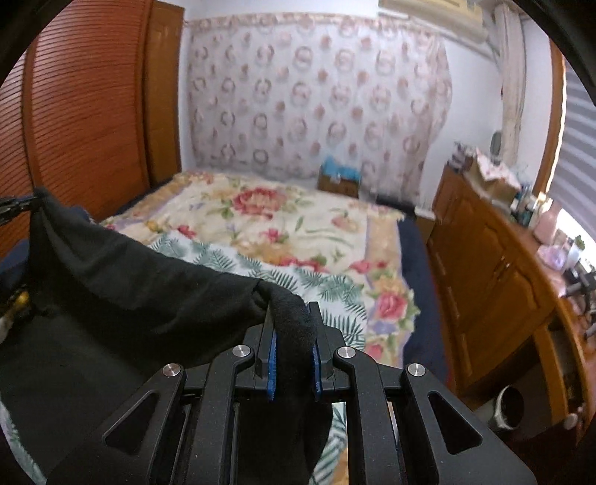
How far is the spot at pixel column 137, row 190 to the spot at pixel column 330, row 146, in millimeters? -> 1467 mm
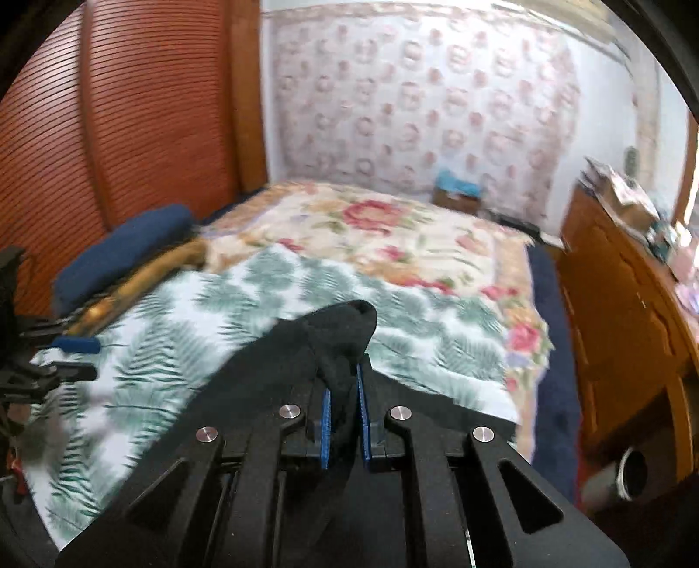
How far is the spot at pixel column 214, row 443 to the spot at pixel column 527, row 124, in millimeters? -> 2011 mm
